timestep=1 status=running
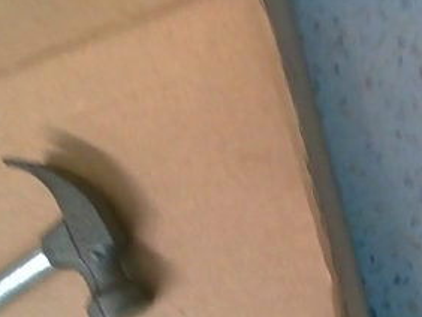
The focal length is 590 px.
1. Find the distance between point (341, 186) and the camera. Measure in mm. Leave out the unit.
171
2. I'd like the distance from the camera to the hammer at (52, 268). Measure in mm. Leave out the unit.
206
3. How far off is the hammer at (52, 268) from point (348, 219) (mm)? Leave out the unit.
101
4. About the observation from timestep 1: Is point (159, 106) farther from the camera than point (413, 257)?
Yes
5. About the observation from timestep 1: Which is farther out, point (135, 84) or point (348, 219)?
point (135, 84)
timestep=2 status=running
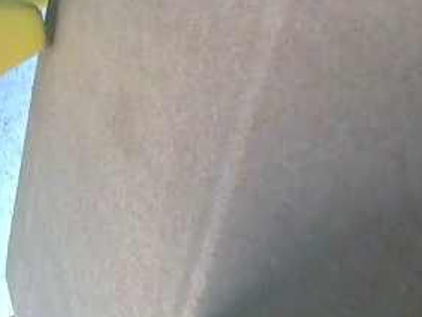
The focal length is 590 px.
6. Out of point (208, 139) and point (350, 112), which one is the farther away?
point (208, 139)
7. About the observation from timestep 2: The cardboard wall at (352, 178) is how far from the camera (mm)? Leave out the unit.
72
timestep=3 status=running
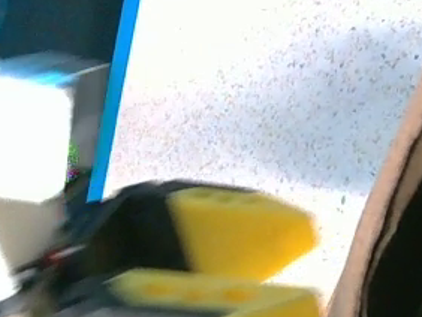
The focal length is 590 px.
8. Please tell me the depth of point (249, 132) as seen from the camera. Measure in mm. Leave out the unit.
439
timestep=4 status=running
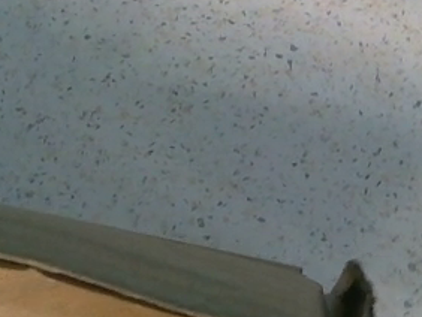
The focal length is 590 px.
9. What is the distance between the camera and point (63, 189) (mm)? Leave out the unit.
295
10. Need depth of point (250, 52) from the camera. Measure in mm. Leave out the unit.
312
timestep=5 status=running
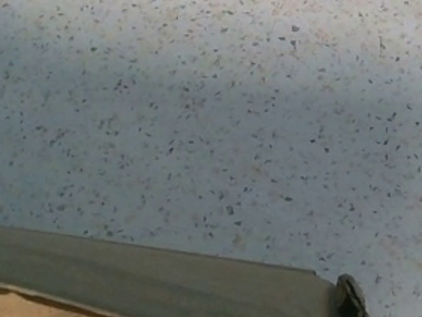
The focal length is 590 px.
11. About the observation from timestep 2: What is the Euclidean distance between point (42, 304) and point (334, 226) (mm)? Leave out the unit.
153
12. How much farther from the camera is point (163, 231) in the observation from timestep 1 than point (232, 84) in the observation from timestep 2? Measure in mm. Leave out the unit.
95
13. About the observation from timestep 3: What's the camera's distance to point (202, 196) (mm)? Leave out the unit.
256
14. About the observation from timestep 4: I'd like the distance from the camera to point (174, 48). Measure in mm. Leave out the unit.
319
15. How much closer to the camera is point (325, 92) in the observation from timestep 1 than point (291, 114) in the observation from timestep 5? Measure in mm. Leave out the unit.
118
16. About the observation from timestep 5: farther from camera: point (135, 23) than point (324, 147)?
Yes
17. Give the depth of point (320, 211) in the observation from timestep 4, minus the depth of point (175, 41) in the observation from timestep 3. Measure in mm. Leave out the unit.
-303
